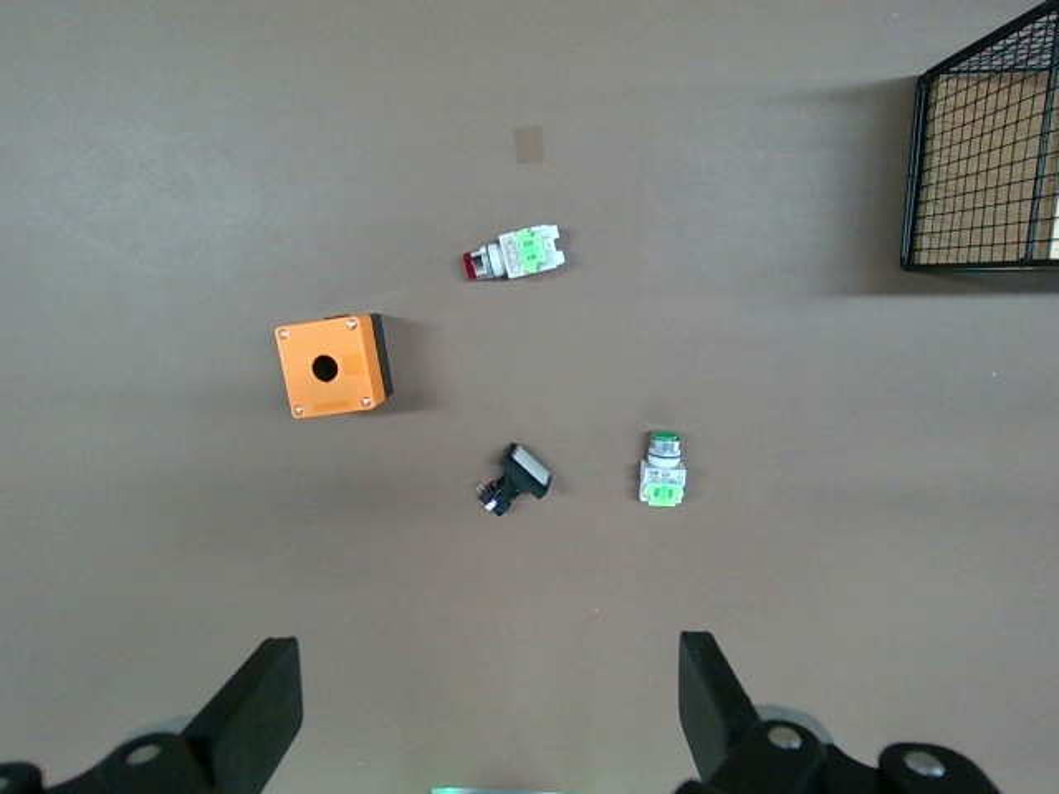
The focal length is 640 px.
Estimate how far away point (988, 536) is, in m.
0.595
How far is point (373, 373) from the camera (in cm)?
53.6
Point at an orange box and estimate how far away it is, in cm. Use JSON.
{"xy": [333, 359], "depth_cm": 52.5}
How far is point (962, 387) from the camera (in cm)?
56.8
